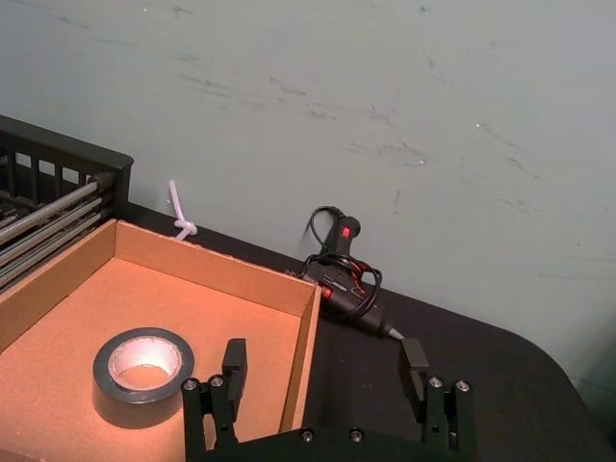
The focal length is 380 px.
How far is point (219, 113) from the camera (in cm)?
39.6
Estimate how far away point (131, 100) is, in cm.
40.5
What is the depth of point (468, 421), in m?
0.145
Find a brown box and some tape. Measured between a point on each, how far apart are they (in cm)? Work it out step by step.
Brown box: pixel (127, 276), depth ≈ 33.7 cm
Tape: pixel (141, 366), depth ≈ 26.1 cm
Offset across the image ≈ 7.2 cm
Depth offset = 33.7 - 26.1 = 7.6 cm
Straight-line distance = √(offset across the image² + depth offset²) = √(7.2² + 7.6²) = 10.5 cm
